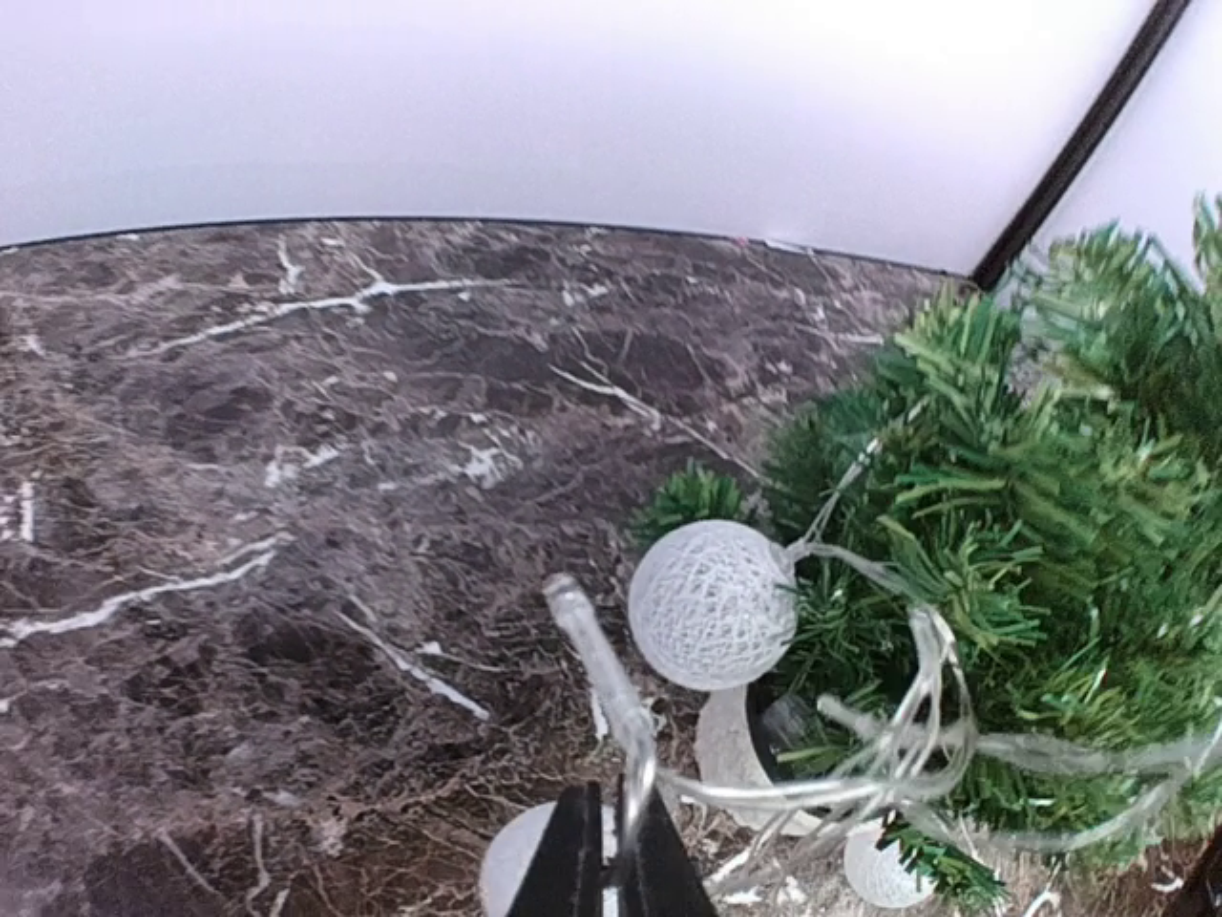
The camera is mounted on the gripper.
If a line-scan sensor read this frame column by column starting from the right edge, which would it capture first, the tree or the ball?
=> The tree.
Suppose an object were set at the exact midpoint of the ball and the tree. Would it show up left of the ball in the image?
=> No.
